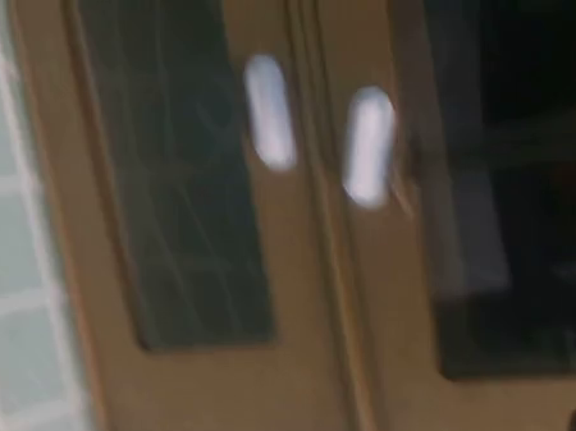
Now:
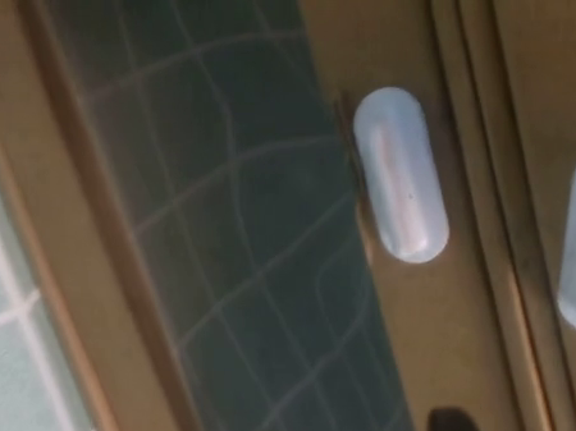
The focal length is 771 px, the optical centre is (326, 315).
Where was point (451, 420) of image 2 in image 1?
on the gripper
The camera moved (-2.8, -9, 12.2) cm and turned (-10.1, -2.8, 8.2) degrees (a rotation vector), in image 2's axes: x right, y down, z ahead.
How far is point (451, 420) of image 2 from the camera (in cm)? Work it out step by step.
In image 1: it moves with the camera, so can't triangulate
Depth ≈ 11.2 cm
